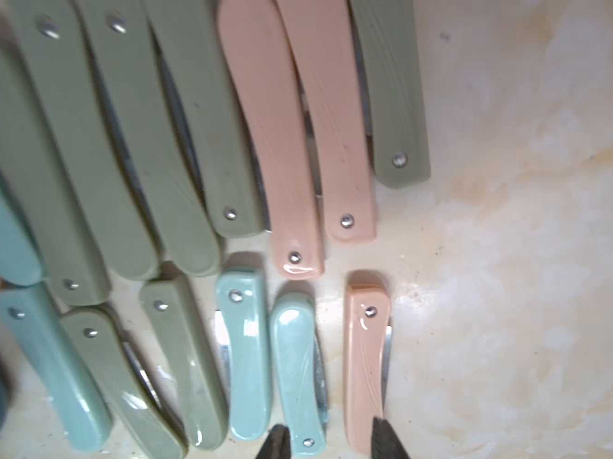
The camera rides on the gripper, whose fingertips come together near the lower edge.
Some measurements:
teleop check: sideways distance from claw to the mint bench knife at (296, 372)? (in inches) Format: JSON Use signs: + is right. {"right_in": -0.8}
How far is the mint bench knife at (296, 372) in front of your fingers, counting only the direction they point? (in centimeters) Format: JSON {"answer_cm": 6.0}
